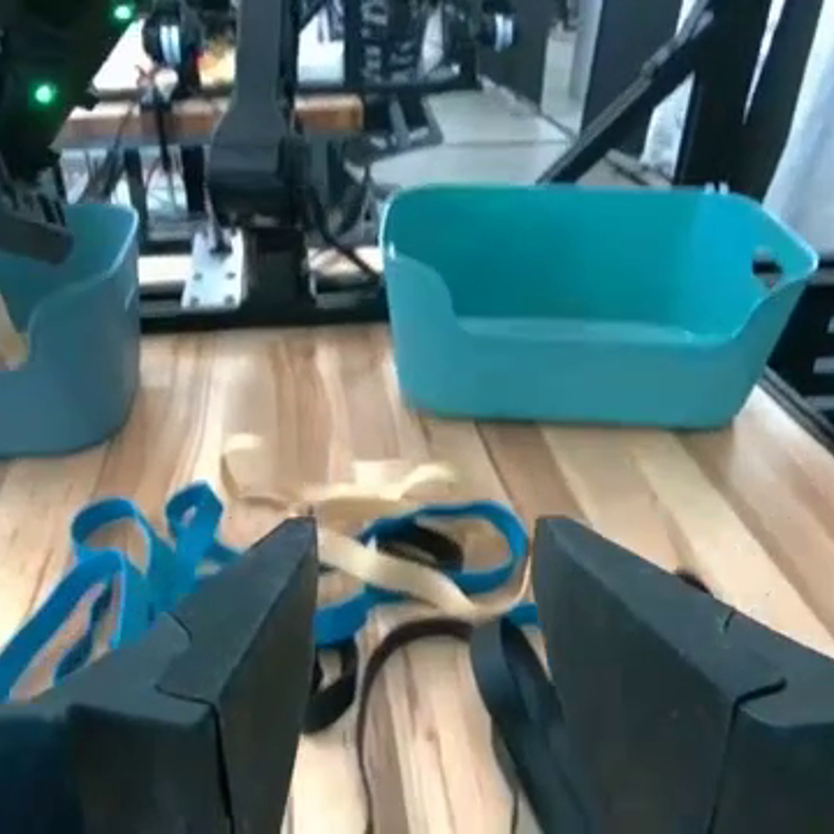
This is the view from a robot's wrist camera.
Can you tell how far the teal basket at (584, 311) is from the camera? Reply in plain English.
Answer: 0.66m, roughly.
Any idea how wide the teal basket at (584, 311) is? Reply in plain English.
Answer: About 0.25m.
